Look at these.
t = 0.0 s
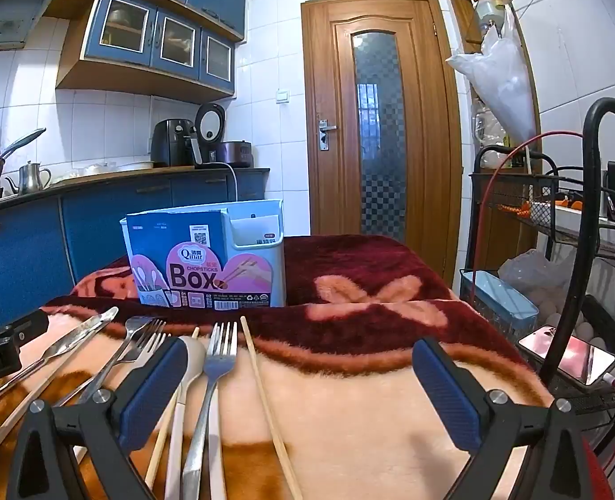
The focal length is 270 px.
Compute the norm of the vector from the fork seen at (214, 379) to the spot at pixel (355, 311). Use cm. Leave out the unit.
15.3
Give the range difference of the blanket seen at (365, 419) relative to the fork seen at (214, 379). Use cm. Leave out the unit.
-2.8
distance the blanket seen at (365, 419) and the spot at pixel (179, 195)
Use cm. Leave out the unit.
106.9
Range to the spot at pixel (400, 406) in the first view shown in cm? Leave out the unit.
14.3
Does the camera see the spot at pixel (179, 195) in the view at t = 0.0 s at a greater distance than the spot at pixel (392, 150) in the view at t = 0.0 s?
No.
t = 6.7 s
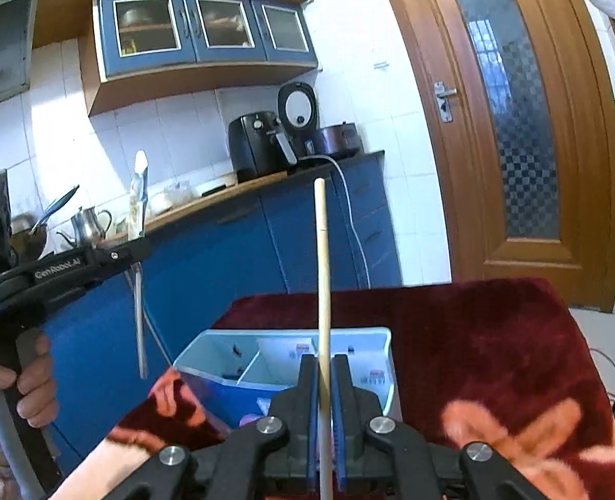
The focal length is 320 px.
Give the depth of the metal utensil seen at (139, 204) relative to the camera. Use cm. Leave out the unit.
25.3
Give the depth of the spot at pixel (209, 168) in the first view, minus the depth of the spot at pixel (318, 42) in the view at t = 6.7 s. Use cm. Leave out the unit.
-30.1
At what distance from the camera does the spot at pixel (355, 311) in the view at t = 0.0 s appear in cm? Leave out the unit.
26.5
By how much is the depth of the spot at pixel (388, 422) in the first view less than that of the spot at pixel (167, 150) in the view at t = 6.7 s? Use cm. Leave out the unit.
111.9
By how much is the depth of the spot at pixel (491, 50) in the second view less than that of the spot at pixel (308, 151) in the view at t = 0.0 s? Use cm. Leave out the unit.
57.7
